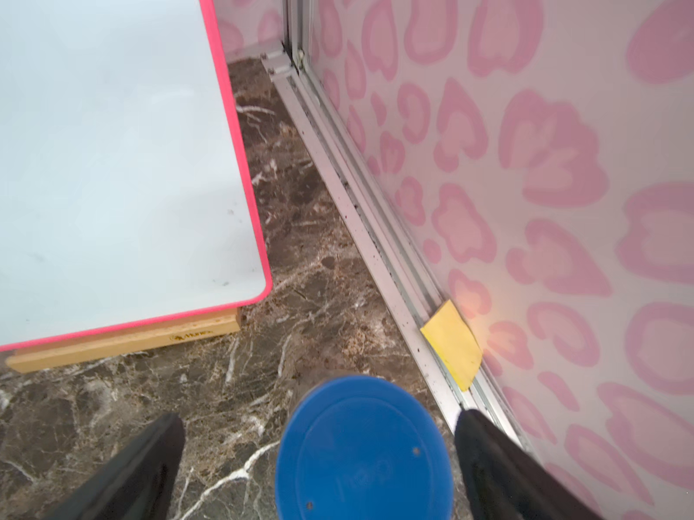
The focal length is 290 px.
is the wooden block at (213,324) left of the jaws Answer: Yes.
From the fingertips, how would one move along the gripper's axes to arrive at the whiteboard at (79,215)? Answer: 5.9 inches left, then 1.2 inches up, then 4.5 inches forward.
How far forward until the jaws are level with the wooden block at (213,324)? Answer: Approx. 5.8 inches.
